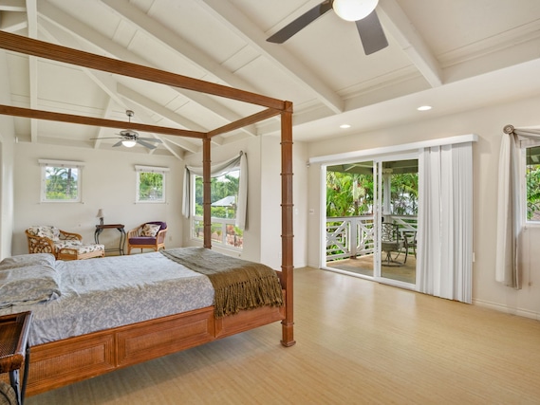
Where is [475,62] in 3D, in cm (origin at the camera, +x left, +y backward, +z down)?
(-187, -277, -128)

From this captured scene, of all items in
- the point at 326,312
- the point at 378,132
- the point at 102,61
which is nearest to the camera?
the point at 102,61

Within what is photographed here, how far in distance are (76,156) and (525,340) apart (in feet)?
26.6

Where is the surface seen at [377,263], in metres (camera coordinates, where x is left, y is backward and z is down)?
(-1.71, -4.85, 0.96)

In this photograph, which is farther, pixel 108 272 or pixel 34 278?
pixel 108 272

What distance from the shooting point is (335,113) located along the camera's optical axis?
3.96m

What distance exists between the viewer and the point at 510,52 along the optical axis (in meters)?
2.58

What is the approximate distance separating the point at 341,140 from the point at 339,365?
382 centimetres

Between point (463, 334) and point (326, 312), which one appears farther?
point (326, 312)

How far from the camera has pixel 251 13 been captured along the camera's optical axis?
288cm

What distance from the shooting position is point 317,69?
11.6 feet

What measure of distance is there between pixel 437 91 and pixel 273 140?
2820mm

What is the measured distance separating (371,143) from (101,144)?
19.5 feet

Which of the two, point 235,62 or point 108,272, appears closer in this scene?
point 108,272

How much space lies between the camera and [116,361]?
6.89ft

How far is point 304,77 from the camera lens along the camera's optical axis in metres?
3.48

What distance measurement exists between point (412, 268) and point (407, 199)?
54.0 inches

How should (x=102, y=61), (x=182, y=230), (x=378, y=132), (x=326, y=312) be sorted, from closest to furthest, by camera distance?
(x=102, y=61) → (x=326, y=312) → (x=378, y=132) → (x=182, y=230)

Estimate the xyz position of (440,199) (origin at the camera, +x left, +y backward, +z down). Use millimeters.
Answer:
(-2266, -4047, -38)

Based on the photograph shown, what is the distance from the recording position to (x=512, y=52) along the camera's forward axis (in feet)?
8.42

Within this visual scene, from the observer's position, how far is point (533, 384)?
7.09 feet

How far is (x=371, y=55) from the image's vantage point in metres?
3.10

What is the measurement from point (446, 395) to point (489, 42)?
2.83 m
